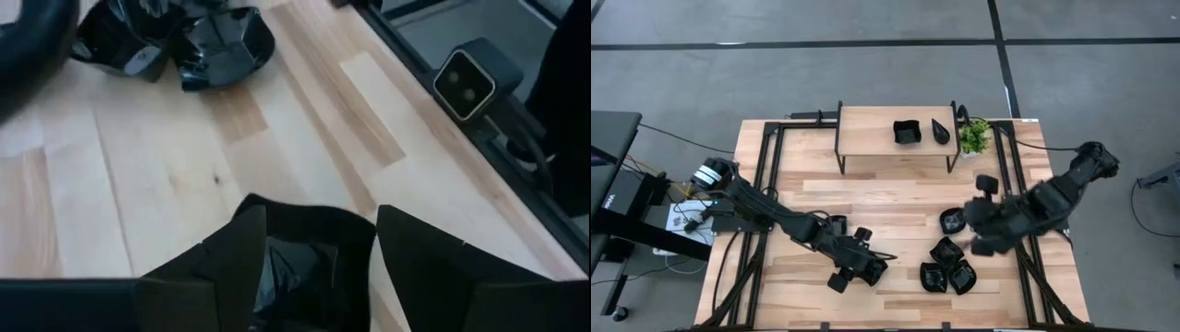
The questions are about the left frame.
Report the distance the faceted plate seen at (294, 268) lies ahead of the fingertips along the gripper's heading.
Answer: 7.1 centimetres.
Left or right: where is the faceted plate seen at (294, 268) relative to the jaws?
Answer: Left.
